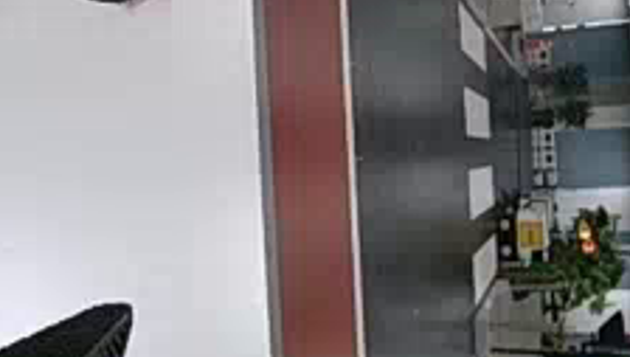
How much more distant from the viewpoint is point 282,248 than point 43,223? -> 2.06m
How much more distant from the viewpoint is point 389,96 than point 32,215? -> 3.57m
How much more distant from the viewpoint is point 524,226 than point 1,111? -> 8.08m
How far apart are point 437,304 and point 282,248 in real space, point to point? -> 2.88m
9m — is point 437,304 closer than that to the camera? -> yes
